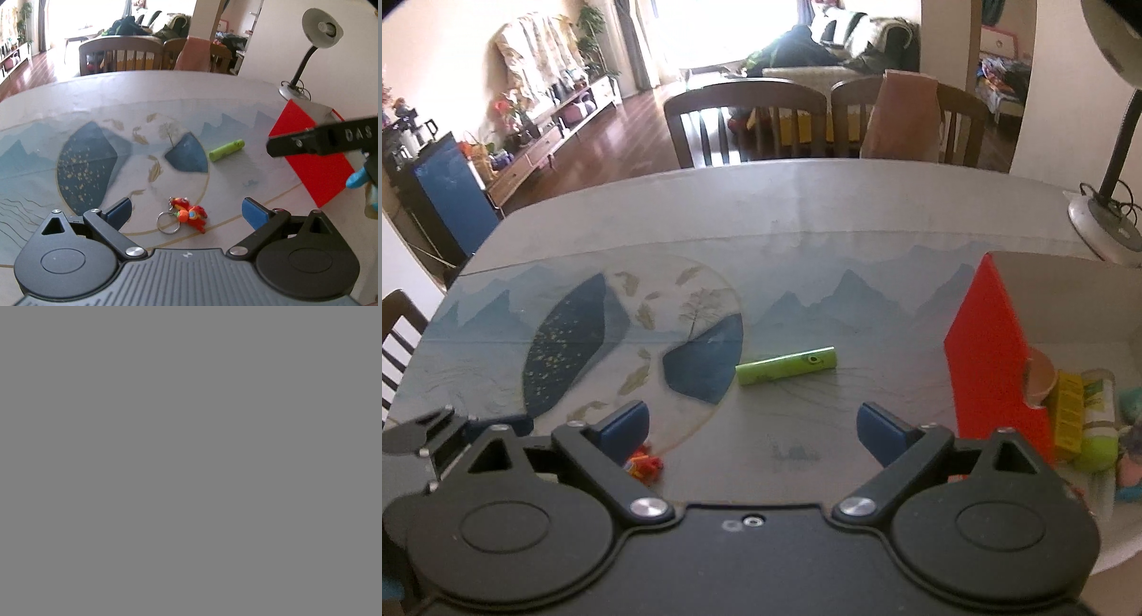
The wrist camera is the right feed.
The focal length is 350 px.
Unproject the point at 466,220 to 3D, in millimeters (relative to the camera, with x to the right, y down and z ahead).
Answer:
(-1855, -660, 1634)

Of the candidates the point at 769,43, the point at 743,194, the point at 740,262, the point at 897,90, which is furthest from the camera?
the point at 769,43

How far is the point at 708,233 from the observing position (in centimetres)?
41.1

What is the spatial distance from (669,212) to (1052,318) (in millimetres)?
464

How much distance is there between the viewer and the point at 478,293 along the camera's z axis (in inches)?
16.62

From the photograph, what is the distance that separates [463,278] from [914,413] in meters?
0.684

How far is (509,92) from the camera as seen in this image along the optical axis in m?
2.019

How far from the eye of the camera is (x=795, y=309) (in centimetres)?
32.6

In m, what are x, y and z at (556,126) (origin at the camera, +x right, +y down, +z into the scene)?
(-1.828, -1.812, 2.514)

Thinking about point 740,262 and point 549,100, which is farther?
point 549,100

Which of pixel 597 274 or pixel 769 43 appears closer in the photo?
pixel 597 274

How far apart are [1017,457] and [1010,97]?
11.185ft

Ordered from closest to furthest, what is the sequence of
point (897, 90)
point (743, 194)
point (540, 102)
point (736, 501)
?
point (736, 501), point (743, 194), point (897, 90), point (540, 102)

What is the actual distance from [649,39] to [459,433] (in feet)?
16.194

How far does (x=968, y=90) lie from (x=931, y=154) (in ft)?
4.125

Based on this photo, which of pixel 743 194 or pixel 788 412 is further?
pixel 743 194

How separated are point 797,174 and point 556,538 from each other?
0.504m

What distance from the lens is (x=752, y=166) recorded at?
50.1 cm

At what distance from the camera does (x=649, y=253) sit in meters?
0.404

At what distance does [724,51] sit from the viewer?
9.238 ft

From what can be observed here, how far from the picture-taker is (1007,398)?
0.166 meters

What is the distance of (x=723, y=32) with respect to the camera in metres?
3.197

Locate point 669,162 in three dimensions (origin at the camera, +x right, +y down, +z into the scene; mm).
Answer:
(-617, -1145, 2289)
